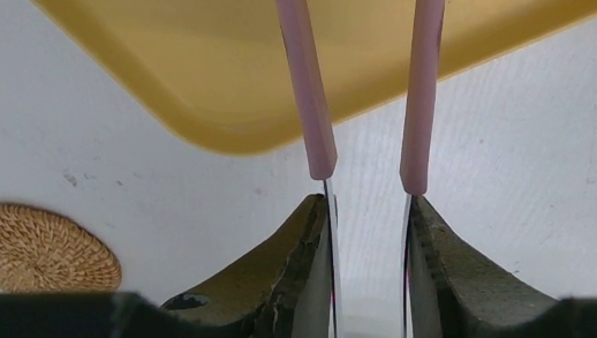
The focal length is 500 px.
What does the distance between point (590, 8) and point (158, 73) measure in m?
0.172

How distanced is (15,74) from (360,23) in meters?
0.153

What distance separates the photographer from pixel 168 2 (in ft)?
0.638

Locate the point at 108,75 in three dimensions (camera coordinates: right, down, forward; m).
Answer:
(-0.080, -0.040, 0.227)

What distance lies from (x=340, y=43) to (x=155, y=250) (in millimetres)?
188

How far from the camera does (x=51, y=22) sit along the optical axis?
212 millimetres

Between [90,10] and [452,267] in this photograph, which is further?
[90,10]

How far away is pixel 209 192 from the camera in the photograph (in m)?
0.274

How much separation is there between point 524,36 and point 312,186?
12.9cm

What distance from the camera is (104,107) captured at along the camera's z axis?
24.1 centimetres

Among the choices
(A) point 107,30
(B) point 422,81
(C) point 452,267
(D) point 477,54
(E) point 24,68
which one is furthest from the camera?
(E) point 24,68

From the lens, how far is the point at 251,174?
260 mm

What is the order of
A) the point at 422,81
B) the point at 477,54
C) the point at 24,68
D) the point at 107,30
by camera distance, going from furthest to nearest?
the point at 24,68
the point at 107,30
the point at 477,54
the point at 422,81

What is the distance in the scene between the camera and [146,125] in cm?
24.6

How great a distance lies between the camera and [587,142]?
21.4 centimetres

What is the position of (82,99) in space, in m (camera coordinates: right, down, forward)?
(-0.095, -0.031, 0.239)

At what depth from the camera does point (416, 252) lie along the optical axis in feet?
0.352

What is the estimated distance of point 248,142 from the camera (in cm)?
23.6

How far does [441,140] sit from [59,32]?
16.8 cm

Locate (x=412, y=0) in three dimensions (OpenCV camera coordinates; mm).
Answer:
(41, -61, 176)

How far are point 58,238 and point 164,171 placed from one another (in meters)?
0.090

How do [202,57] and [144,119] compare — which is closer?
[202,57]

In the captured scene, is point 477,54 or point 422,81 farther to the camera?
point 477,54
